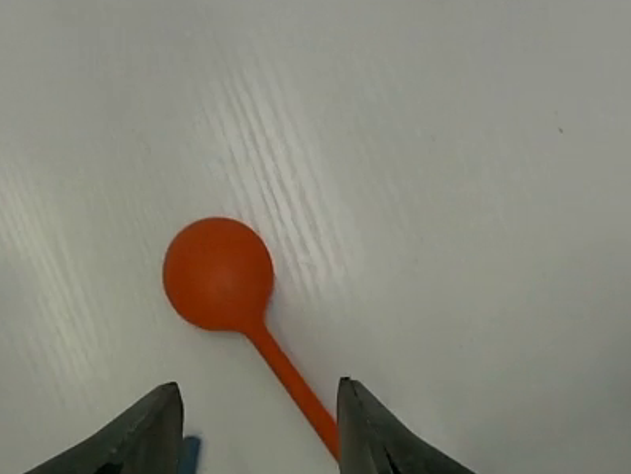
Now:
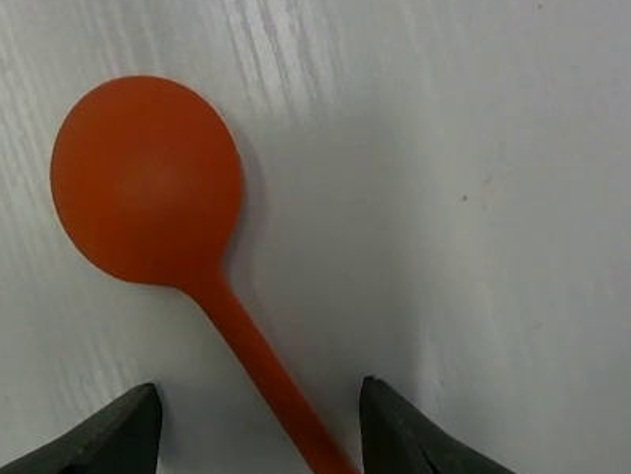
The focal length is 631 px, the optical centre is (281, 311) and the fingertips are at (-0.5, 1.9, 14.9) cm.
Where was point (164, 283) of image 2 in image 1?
[232, 329]
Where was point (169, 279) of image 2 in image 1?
[234, 326]
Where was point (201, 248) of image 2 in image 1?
[252, 306]
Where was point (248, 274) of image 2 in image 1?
[279, 323]
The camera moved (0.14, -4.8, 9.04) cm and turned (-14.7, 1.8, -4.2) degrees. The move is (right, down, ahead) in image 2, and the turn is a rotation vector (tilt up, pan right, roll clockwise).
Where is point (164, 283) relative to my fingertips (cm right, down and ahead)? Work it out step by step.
Same point in image 1: (232, 329)
Lens distortion: small
With the camera's turn undone = (232, 329) rotated by (14.7, -1.8, 4.2) degrees = (215, 160)
Disparity in y = 160 - 283 = -123 px
Pixels from centre = 160 - 311 = -151 px
Depth = (focal length · move down - pixels from centre · move ahead) / disparity = (631 · (-4.8) - (-151) · 9.04) / (-123) = (-3028.8 - (-1365.04)) / (-123) = -1663.76 / (-123) = 13.5 cm
Right of the camera = (x - centre x) · depth / focal length = (164 - 281) · 13.5 / 631 = -2.5 cm
Down from the camera = (y - centre y) · depth / focal length = (283 - 311) · 13.5 / 631 = -0.6 cm
From the fingertips = (right, down, depth) - fingertips = (-2.5, -0.6, 13.5) - (-0.5, 1.9, 14.9) = (-2.0, -2.5, -1.4) cm
Would closing now pinch that exact spot? no
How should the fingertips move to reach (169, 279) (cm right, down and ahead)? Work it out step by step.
Same point in image 1: (234, 326)
Lens distortion: small
With the camera's turn undone = (234, 326) rotated by (14.7, -1.8, 4.2) degrees = (217, 157)
Disparity in y = 157 - 279 = -122 px
Pixels from centre = 157 - 311 = -154 px
Depth = (focal length · move down - pixels from centre · move ahead) / disparity = (631 · (-4.8) - (-154) · 9.04) / (-122) = (-3028.8 - (-1392.16)) / (-122) = -1636.64 / (-122) = 13.4 cm
Right of the camera = (x - centre x) · depth / focal length = (169 - 281) · 13.4 / 631 = -2.4 cm
Down from the camera = (y - centre y) · depth / focal length = (279 - 311) · 13.4 / 631 = -0.7 cm
From the fingertips = (right, down, depth) - fingertips = (-2.4, -0.7, 13.4) - (-0.5, 1.9, 14.9) = (-1.9, -2.6, -1.5) cm
Would closing now pinch that exact spot? no
